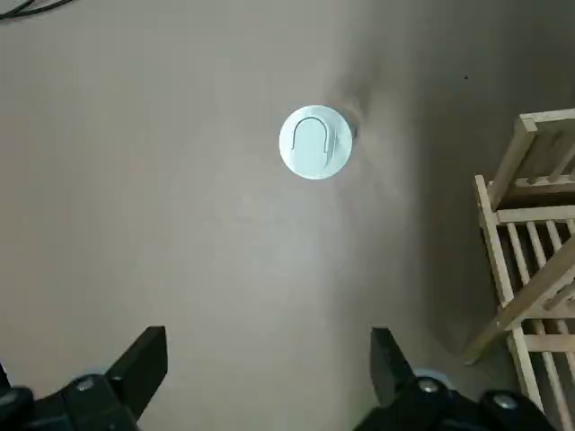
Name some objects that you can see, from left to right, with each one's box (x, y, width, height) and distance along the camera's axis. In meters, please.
white cup with lid: [279, 105, 76, 75]; 0.257 m
wooden dish rack: [464, 110, 111, 321]; 0.440 m

